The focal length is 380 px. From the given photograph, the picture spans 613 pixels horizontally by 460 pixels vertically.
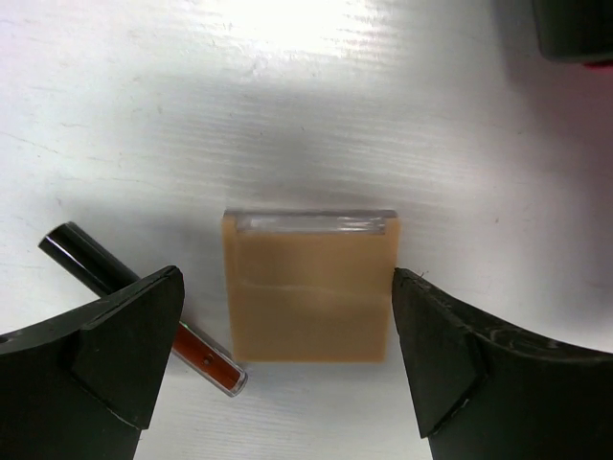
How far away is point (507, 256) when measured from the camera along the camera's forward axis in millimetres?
154

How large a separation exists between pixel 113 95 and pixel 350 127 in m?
0.085

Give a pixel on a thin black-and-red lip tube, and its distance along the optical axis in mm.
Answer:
(96,268), 150 mm

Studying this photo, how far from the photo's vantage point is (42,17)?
0.402ft

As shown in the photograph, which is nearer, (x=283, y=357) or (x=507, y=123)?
(x=507, y=123)

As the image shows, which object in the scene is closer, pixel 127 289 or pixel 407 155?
pixel 127 289

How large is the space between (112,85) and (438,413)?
14.6cm

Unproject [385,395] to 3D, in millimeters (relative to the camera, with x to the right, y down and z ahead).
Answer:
(43, 80, 185)

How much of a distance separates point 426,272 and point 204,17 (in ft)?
0.414

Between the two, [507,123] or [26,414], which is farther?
[507,123]

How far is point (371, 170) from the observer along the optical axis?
0.141 m

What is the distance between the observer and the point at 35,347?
69 mm

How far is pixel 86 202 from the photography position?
0.485 feet

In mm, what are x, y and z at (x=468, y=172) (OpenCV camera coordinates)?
(64, -23, 140)

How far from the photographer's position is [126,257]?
0.157 meters

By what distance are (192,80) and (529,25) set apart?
0.371ft

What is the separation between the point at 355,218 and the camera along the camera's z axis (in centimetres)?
14.8

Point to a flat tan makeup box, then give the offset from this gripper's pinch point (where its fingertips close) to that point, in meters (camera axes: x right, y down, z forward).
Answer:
(308, 287), offset (0.009, 0.005, 0.003)

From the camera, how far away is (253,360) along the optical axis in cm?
16.9
